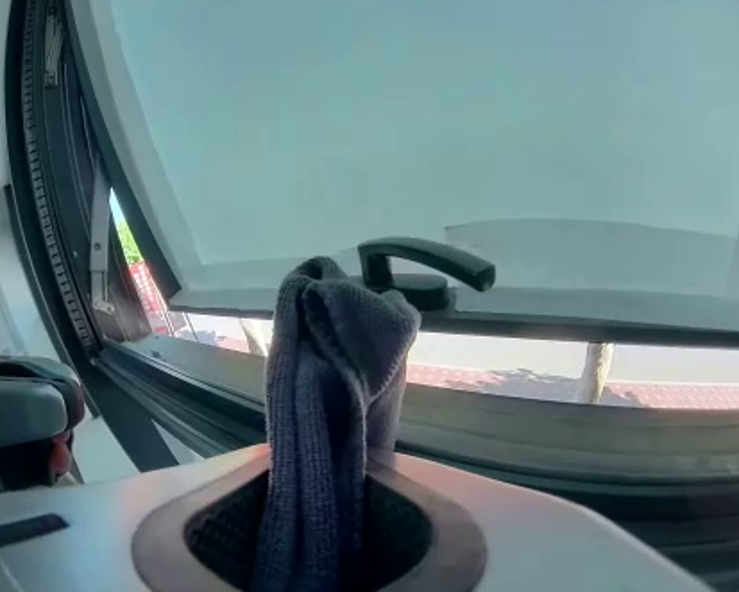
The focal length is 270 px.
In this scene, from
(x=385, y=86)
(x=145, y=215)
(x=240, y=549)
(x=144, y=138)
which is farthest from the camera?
(x=145, y=215)

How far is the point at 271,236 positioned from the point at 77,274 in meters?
0.313

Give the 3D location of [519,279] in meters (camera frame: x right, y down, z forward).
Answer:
(0.131, -0.015, 0.229)

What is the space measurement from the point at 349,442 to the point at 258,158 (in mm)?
295

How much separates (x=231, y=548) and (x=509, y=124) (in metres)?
0.279

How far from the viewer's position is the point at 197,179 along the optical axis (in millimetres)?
302

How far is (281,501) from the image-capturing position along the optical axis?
6.4 cm

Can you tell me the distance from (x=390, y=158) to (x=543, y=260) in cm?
15.2

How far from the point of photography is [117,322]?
0.333m

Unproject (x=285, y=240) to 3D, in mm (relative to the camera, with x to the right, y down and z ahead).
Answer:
(-96, -66, 301)

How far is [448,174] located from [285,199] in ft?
0.547

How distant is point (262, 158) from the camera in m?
0.262

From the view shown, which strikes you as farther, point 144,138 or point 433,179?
point 144,138

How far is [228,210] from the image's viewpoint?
309 millimetres

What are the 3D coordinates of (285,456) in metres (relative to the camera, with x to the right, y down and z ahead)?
(-0.023, 0.047, 0.067)

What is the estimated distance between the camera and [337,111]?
0.712 feet

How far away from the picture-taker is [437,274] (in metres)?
0.240

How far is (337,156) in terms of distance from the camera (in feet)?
0.778

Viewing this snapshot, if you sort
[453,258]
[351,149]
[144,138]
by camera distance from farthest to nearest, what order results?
[144,138] → [351,149] → [453,258]

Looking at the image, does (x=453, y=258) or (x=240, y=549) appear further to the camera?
(x=453, y=258)

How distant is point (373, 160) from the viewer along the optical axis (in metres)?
0.229

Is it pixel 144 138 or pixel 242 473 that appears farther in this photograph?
pixel 144 138

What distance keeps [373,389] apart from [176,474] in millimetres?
69
